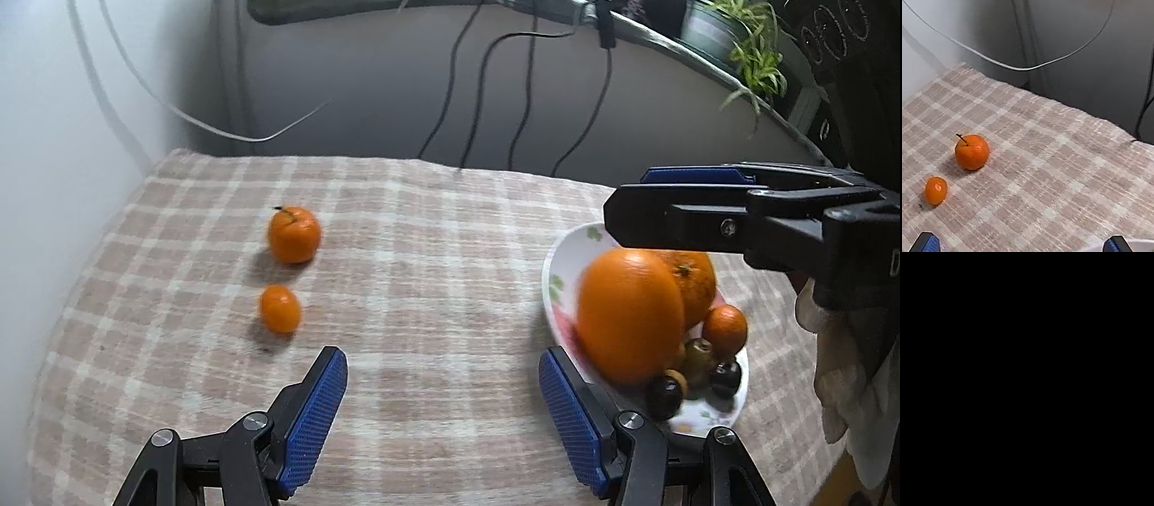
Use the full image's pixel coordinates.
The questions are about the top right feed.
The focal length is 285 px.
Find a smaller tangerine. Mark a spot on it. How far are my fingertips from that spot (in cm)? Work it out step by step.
Where the fingertips would meet: at (1020, 243), depth ≈ 12.9 cm
Smaller tangerine: at (935, 190), depth ≈ 27.6 cm
Forward = object depth − fingertip depth = 27.6 − 12.9 = 14.7 cm
Right of the fingertips ≈ -8.3 cm
Down from the fingertips ≈ -1.1 cm
Straight-line distance = √(forward² + right² + down²) = √(14.7² + (-8.3)² + (-1.1)²) = 16.9 cm
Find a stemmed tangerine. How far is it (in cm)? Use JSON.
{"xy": [971, 152], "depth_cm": 28.8}
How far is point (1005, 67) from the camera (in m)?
0.556
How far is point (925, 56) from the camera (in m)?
0.414
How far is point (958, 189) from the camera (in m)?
0.292
